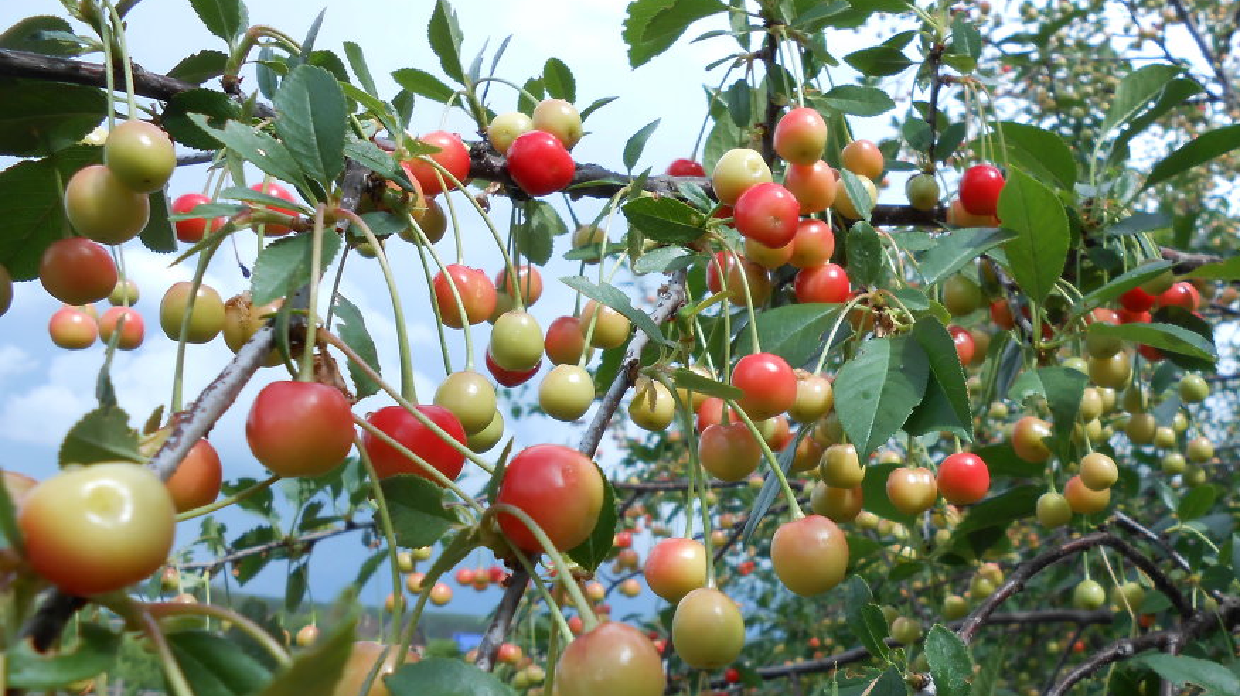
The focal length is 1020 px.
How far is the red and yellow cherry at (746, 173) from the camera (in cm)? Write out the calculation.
Opposite edges: (713, 191), (765, 160)
Real size ≈ 1.8 cm
Size in the image = sqrt((765 - 713)^2 + (191 - 160)^2) = 61 px
Distance from the camera = focal length * real size / size in the image = 1020 * 1.8 / 61 = 30.1 cm
